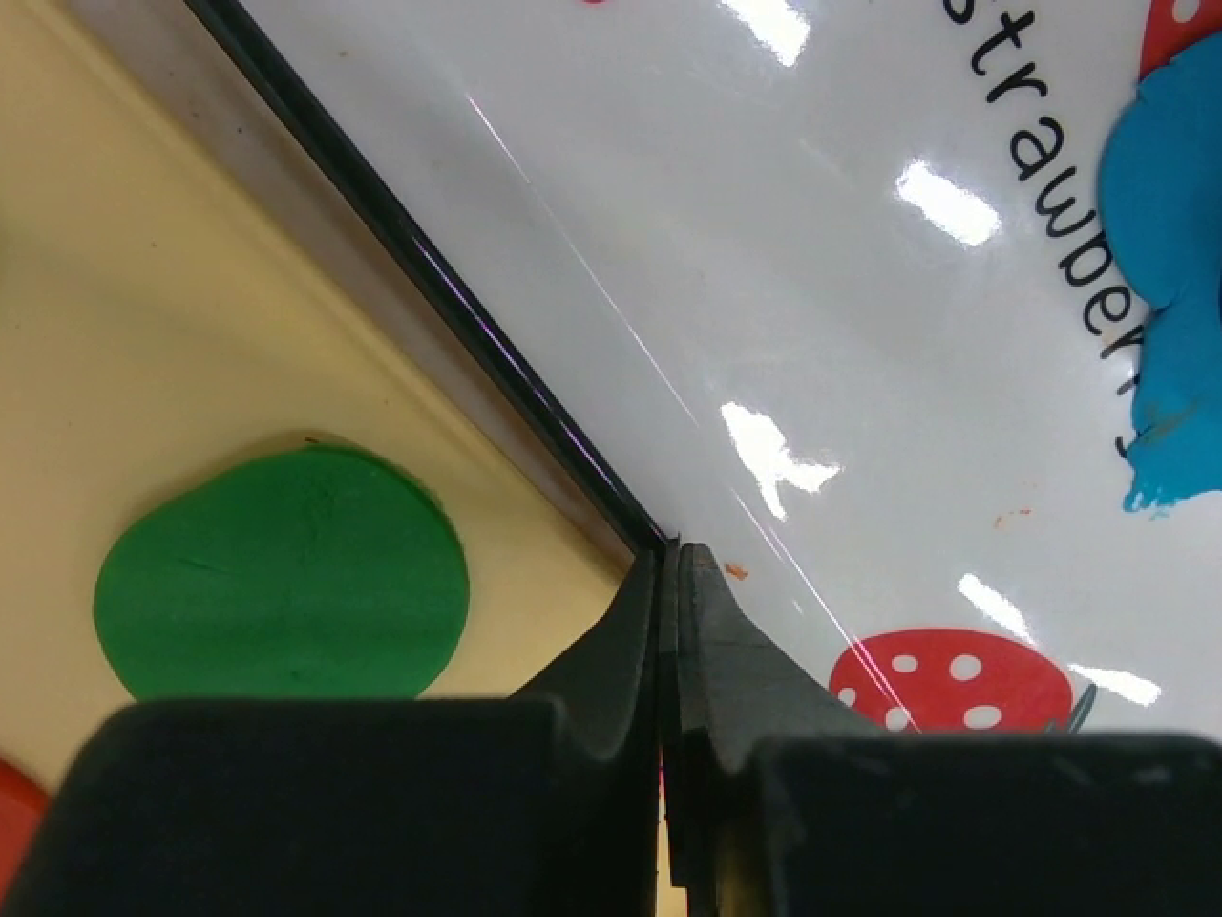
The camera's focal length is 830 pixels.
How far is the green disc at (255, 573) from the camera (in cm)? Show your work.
Actual size ≈ 6.4 cm
Endpoints: (100, 573), (464, 573)
Apparent size = 464 - 100 = 364 px
Depth = focal length * actual size / apparent size = 830 * 6.4 / 364 = 14.6 cm
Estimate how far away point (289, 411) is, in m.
0.14
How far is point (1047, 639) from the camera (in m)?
0.20
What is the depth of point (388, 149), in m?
0.13
